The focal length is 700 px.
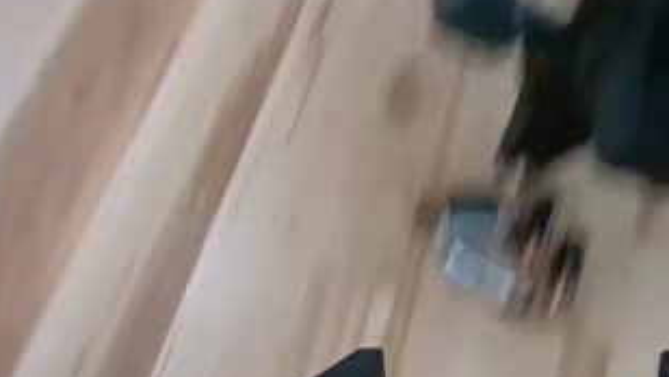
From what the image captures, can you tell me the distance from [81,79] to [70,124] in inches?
0.90

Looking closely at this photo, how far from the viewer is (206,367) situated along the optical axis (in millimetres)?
297

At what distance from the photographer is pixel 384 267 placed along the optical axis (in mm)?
338

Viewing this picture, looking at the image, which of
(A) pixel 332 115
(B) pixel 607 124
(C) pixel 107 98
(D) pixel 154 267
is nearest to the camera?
(B) pixel 607 124

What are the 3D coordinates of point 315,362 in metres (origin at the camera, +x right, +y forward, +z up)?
(-0.008, 0.310, -0.077)

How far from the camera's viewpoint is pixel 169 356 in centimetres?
29.6

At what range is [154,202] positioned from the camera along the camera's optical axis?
0.321 metres

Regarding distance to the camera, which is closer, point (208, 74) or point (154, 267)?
point (154, 267)

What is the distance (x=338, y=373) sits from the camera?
94 millimetres

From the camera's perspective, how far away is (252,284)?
0.317 m

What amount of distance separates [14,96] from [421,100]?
7.41 inches

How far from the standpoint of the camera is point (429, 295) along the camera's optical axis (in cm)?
33.9

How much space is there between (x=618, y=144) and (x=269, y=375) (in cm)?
17.5

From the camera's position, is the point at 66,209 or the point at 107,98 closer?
the point at 66,209

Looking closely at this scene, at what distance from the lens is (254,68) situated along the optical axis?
0.363 m

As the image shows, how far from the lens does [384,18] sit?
0.401m

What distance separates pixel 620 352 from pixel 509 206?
0.330ft

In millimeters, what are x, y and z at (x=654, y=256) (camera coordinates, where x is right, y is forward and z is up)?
(190, 391, -40)

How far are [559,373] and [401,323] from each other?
0.294 feet

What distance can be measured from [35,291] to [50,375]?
1.33 inches

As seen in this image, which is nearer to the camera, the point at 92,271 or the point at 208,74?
the point at 92,271

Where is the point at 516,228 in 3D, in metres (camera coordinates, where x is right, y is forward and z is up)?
(0.098, 0.368, -0.021)

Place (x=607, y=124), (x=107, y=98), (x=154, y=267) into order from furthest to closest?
1. (x=107, y=98)
2. (x=154, y=267)
3. (x=607, y=124)
